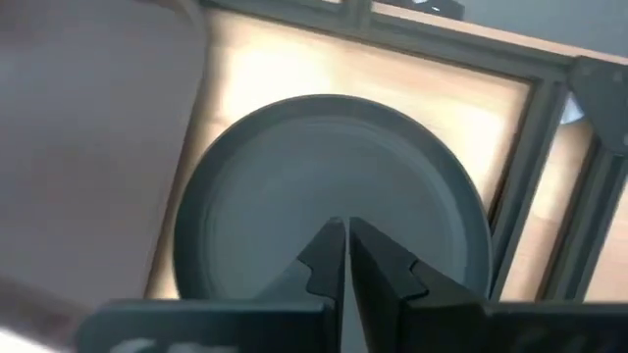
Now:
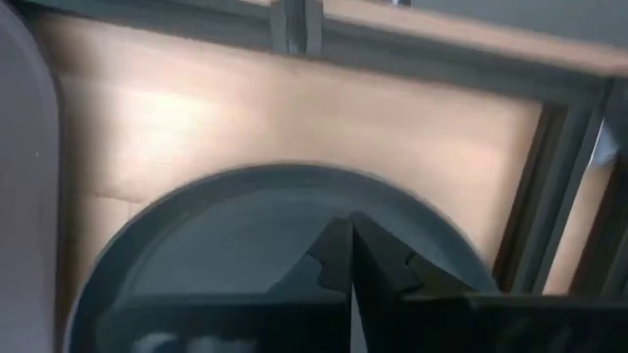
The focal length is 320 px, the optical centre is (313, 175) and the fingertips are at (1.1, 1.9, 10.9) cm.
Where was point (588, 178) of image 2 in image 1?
[560, 136]
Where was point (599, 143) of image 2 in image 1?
[567, 109]
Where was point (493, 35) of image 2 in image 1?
[489, 31]
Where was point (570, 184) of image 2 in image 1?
[546, 139]
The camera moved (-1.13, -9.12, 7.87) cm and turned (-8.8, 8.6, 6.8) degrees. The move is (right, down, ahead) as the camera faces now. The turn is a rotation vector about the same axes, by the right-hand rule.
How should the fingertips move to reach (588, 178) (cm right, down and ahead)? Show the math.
In image 1: (560, 136)
Lens distortion: small
Without the rotation = (560, 136) rotated by (8.8, -8.6, -6.8) degrees = (489, 66)
Shift in y = 66 − 178 = -112 px
Pixels from centre = 66 − 175 = -109 px
Depth = (focal length × move down − pixels from centre × move ahead) ÷ shift = (320 × (-9.12) − (-109) × 7.87) ÷ (-112) = (-2918.4 − (-857.83)) ÷ (-112) = -2060.57 ÷ (-112) = 18.4 cm
Right of the camera ≈ 16.0 cm
Down from the camera ≈ 0.2 cm
Offset = (right, down, depth) − fingertips = (16.0, 0.2, 18.4) − (1.1, 1.9, 10.9) = (14.9, -1.7, 7.5) cm
Would the fingertips close on that exact spot? no
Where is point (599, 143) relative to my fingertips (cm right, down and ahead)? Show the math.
In image 1: (567, 109)
Lens distortion: small
Without the rotation = (567, 109) rotated by (8.8, -8.6, -6.8) degrees = (495, 39)
Shift in x = 495 − 599 = -104 px
Pixels from centre = 495 − 313 = 182 px
Depth = (focal length × move right − pixels from centre × move ahead) ÷ shift = (320 × (-1.13) − 182 × 7.87) ÷ (-104) = (-361.6 − 1432.34) ÷ (-104) = -1793.94 ÷ (-104) = 17.2 cm
Right of the camera ≈ 15.6 cm
Down from the camera ≈ -1.7 cm
Offset = (right, down, depth) − fingertips = (15.6, -1.7, 17.2) − (1.1, 1.9, 10.9) = (14.5, -3.6, 6.3) cm
Would the fingertips close on that exact spot? no
